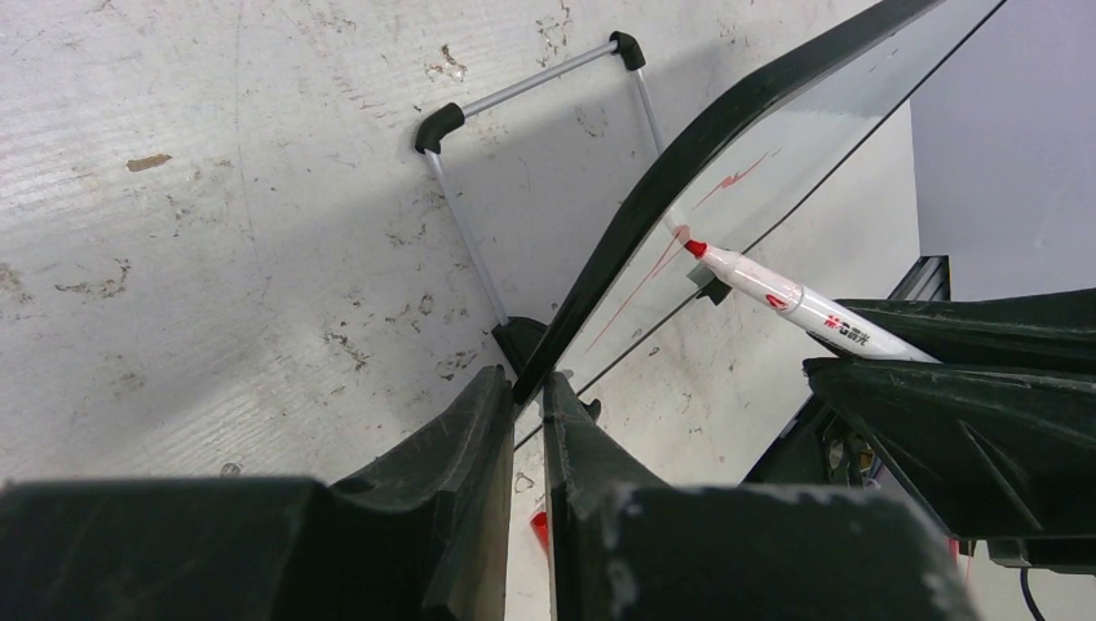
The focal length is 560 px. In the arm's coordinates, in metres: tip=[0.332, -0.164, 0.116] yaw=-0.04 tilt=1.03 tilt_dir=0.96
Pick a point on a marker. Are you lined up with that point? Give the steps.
Marker: pixel (812, 311)
Where the gripper would land if lowered vertically: (360, 340)
Gap right in the image: about 0.051 m
Gap up in the image: about 0.019 m
Image right, in the arm's axes = (cos(yaw), sin(yaw)) = (cos(-0.04), sin(-0.04)) = (0.999, -0.040)
Image up, in the arm's axes = (-sin(yaw), cos(yaw)) = (0.040, 0.999)
Move = gap right * image right + gap up * image up = 0.051 * (0.999, -0.040) + 0.019 * (0.040, 0.999) = (0.052, 0.017) m
New position = tip + move = (0.332, -0.164) + (0.052, 0.017) = (0.384, -0.147) m
Distance to move = sqrt(0.052^2 + 0.017^2) = 0.055 m
Lined up (within 0.02 m)? 0.055 >= 0.02, so no
